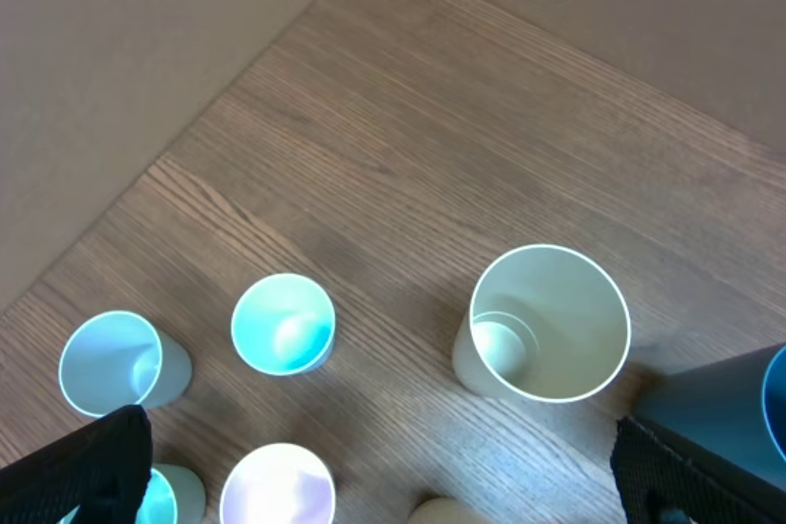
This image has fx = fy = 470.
Operator: With only the camera's flash as light, would the outer blue cup at (757, 406) receive less flash light than the inner blue cup at (286, 313)?
Robot: No.
Operator: With focus locked on the inner blue cup at (286, 313), does the outer blue cup at (757, 406) sit in front of the focus or behind the focus?
Robot: In front of the focus.
Operator: To slide the outer blue cup at (757, 406) until it touches the inner blue cup at (286, 313), which way, left or right, must the outer blue cup at (757, 406) be pushed as seen in the image?
Robot: Left.
Operator: Measuring distance in pixels from the image's bottom edge, which of the inner blue cup at (286, 313) or the outer blue cup at (757, 406) is closer?
Robot: The outer blue cup.
Operator: To slide the outer blue cup at (757, 406) away from the inner blue cup at (286, 313), which way do I push it, right or left, from the camera's view?
Robot: Right.
